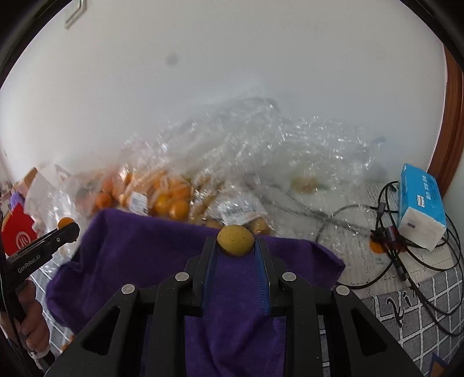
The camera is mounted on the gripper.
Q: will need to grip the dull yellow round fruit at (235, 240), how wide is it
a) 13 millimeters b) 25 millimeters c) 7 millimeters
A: b
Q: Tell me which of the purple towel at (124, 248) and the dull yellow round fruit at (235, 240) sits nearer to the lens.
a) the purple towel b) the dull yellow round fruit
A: b
